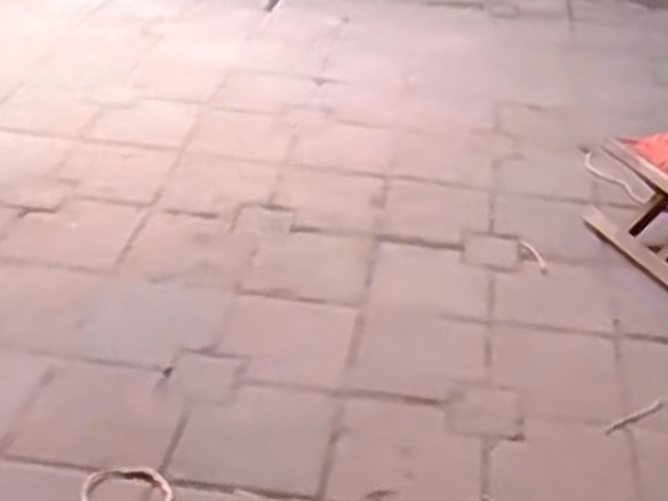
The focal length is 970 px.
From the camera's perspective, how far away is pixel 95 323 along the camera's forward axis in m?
1.484

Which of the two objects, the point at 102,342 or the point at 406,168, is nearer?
the point at 102,342

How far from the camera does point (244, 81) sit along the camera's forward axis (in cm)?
227.7

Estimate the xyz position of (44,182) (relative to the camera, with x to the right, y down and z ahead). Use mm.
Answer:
(-530, -125, 1833)

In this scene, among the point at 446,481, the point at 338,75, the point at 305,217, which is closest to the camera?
the point at 446,481

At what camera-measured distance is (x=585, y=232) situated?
178.6 cm

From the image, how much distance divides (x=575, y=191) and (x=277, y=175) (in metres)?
0.596

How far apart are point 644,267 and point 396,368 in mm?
548

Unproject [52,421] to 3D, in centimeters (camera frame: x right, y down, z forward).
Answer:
(-36.0, 22.1, 128.7)

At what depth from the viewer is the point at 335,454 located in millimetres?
1289

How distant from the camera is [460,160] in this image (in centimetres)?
199.9

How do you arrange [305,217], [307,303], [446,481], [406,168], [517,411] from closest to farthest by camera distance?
[446,481], [517,411], [307,303], [305,217], [406,168]

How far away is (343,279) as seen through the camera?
163.4 cm

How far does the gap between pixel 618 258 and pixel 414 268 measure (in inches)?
14.91

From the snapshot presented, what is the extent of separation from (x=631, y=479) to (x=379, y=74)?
4.444 feet

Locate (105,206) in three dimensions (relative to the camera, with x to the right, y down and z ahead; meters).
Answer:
(-0.407, -0.080, 1.774)

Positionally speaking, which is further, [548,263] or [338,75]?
[338,75]

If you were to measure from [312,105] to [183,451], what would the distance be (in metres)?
1.104

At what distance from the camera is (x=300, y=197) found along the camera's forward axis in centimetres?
184.5

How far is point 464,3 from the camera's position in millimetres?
2817

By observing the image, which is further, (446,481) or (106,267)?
(106,267)

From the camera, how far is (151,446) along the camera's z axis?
1.272 m

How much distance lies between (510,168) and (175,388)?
0.923 metres
